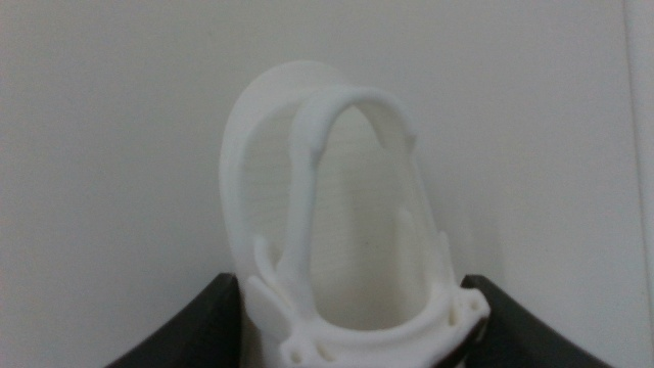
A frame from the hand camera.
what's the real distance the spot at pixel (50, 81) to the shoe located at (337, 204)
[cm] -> 8 centimetres
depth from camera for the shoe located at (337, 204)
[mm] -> 137 millimetres
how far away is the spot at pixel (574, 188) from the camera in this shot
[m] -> 0.15 metres
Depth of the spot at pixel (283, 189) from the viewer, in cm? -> 13 centimetres
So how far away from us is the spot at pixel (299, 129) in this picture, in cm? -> 13 centimetres
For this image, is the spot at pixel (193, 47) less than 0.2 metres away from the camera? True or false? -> true
